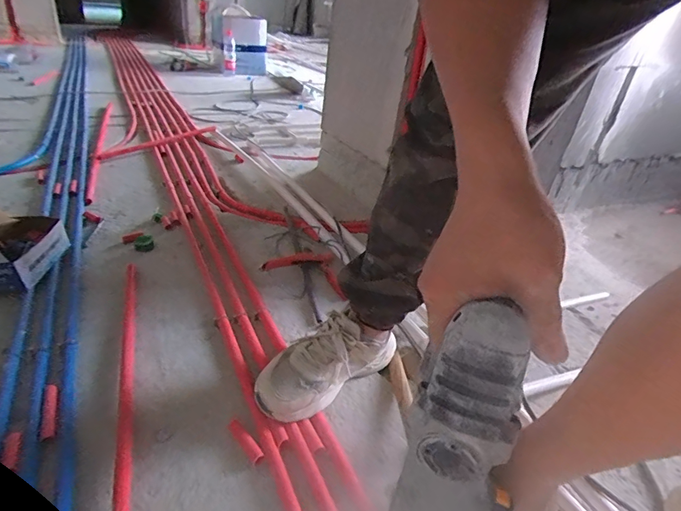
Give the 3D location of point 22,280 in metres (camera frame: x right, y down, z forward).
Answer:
(-0.650, 0.051, 0.797)

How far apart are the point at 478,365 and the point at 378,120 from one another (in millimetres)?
1158

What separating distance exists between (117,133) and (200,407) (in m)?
1.561

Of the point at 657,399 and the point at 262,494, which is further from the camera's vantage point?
the point at 262,494

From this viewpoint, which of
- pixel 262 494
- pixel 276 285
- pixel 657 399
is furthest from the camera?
pixel 276 285

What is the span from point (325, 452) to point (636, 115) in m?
2.159

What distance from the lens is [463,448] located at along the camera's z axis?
281 millimetres

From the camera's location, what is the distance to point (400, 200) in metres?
0.525

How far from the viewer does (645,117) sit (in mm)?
2046

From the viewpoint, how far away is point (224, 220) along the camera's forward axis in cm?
117.4

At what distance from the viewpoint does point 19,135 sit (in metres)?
1.834

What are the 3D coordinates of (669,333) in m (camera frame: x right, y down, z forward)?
(0.198, 0.047, 0.275)

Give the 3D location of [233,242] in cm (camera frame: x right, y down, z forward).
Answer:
(-28.0, -3.5, 107.3)

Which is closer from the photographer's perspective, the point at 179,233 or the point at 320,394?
the point at 320,394

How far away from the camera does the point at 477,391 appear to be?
0.259m

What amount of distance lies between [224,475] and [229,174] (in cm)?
115.3

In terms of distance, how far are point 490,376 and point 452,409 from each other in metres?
0.040

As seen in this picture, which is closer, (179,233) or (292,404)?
(292,404)

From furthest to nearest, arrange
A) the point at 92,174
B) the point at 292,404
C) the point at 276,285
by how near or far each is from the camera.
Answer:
1. the point at 92,174
2. the point at 276,285
3. the point at 292,404

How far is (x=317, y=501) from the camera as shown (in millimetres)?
541

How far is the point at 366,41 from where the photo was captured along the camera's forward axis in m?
1.267

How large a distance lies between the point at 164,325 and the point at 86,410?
0.208m

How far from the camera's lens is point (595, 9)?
0.360 m
